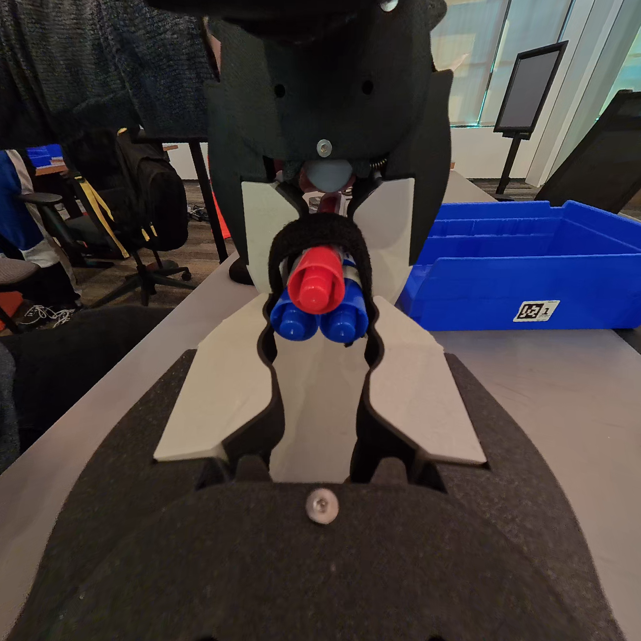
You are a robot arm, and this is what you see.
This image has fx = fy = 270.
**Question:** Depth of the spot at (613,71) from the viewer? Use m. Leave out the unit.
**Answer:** 3.271

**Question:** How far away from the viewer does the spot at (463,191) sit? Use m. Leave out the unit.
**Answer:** 1.132

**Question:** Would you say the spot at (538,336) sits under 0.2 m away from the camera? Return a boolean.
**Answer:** false

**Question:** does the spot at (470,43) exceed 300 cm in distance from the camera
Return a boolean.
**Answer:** true

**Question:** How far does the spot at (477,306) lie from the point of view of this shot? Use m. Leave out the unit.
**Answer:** 0.306

